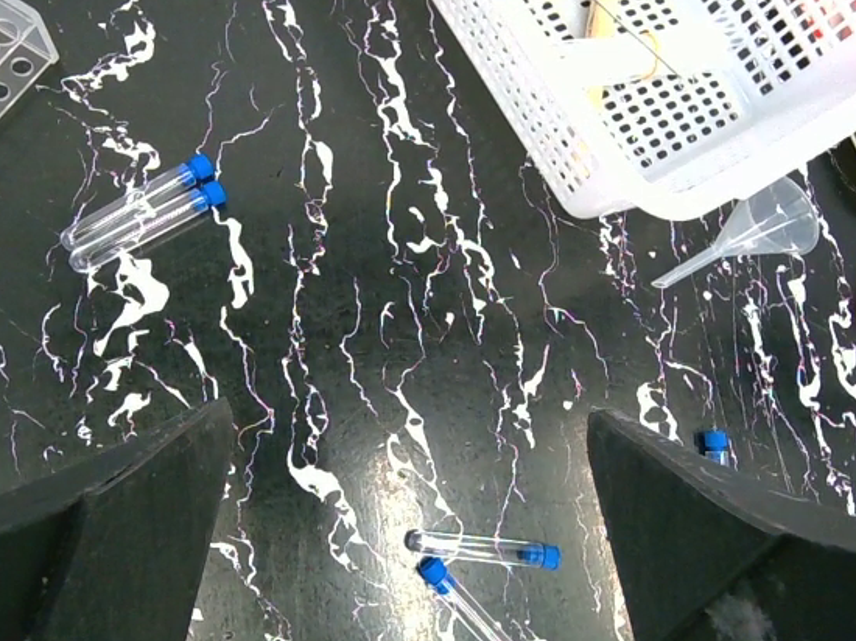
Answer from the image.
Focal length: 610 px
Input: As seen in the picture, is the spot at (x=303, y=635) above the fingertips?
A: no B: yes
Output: A
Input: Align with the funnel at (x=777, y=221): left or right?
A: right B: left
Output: A
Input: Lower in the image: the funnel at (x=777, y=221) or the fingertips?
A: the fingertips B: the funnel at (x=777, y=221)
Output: A
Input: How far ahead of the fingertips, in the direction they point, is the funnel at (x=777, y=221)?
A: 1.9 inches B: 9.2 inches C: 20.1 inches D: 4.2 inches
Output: B
